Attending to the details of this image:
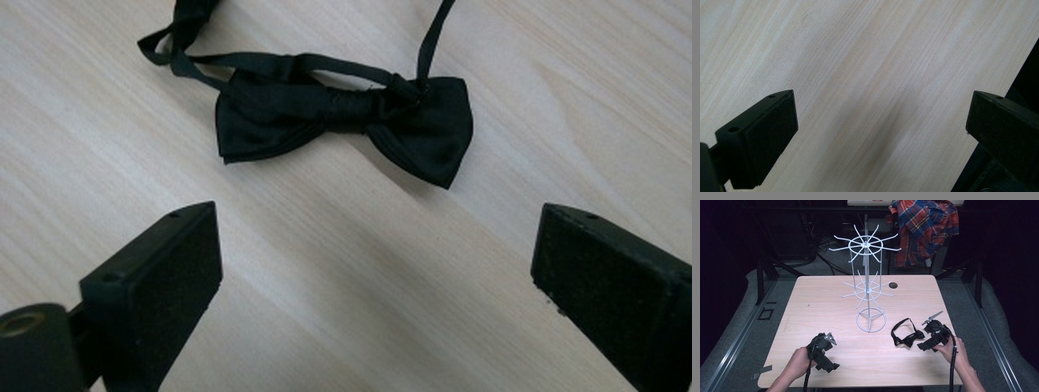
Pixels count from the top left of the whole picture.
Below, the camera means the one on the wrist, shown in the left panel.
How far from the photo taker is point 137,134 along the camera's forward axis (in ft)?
0.495

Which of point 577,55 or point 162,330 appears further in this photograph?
point 577,55

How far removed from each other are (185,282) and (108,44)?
0.133m

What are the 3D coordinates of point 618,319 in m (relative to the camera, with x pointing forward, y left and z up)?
(0.068, -0.052, -0.024)

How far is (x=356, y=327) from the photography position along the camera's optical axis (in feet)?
0.482

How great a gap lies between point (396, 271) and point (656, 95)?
0.135 meters

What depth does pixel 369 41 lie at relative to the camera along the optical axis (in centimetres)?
15.3

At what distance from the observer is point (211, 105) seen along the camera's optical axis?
0.152m

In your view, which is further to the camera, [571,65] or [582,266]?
[571,65]

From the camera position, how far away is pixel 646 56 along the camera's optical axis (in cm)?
15.2

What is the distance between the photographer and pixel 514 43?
15.2cm

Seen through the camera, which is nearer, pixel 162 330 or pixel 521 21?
pixel 162 330

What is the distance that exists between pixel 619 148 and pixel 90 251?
22.9 cm

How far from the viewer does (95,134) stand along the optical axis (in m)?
0.151

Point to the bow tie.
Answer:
(341, 114)

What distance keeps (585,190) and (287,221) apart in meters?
0.126

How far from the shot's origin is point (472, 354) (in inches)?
5.75

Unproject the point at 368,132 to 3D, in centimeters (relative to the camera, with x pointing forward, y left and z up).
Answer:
(13.9, -0.9, 2.5)
